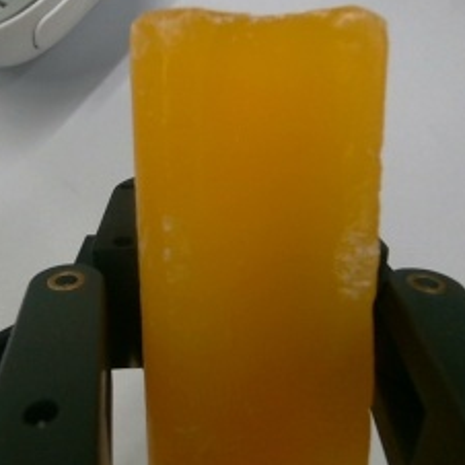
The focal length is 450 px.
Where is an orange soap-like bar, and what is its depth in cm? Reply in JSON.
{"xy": [260, 87], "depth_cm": 6.5}
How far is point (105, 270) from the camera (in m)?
0.085
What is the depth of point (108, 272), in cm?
8.5
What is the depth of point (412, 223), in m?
0.225
